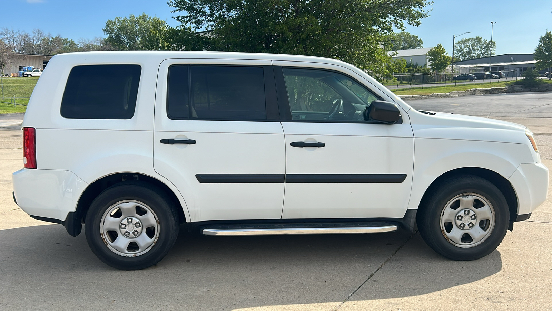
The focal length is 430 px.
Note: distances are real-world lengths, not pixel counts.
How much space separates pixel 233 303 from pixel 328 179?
132cm

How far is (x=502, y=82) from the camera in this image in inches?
1946

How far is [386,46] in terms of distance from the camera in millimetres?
16359

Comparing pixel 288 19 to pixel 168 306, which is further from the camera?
pixel 288 19

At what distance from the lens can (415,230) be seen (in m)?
5.00

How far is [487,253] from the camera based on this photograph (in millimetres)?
4031

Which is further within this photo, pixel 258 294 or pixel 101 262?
pixel 101 262

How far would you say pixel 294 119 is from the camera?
3828 millimetres

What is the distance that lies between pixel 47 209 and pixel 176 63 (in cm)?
170

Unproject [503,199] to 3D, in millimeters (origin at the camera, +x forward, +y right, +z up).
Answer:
(3896, 2068, -404)

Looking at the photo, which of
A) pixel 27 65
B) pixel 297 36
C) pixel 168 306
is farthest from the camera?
pixel 27 65

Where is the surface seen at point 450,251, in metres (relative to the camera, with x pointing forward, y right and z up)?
(3.98, 1.62, -0.89)

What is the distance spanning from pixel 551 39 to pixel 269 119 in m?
68.4

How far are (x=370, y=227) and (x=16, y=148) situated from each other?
35.2ft

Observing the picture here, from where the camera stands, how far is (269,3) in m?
13.6

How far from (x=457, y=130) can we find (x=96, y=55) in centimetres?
332

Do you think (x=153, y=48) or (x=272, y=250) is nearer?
(x=272, y=250)

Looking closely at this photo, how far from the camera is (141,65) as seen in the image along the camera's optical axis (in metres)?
3.80

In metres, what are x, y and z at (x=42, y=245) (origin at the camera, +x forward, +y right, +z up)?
(4.52, -2.47, -0.95)

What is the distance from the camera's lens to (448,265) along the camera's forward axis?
3959 millimetres

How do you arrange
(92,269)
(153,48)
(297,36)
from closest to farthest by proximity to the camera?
(92,269)
(297,36)
(153,48)

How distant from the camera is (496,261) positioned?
4.02 m

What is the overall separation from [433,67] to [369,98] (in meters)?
63.2
